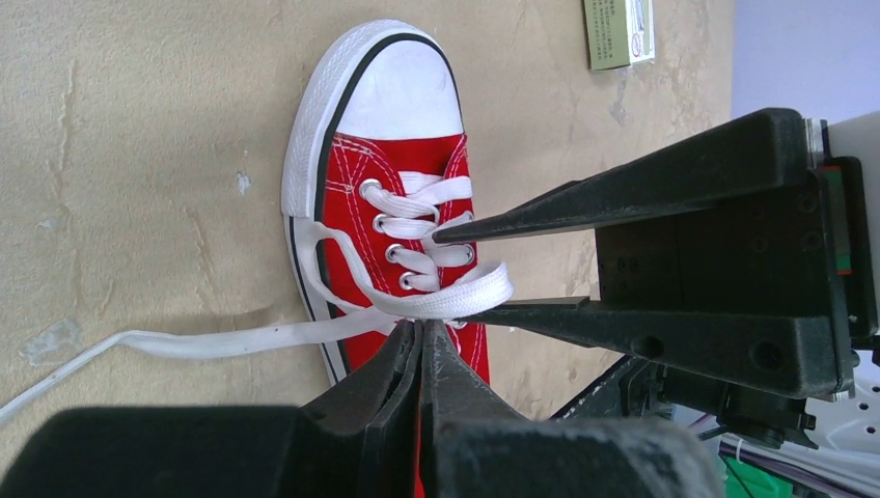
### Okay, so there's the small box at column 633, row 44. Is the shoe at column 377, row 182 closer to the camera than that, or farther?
closer

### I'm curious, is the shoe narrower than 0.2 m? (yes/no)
yes

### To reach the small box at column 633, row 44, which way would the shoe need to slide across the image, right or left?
right

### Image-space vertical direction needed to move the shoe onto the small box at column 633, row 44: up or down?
up

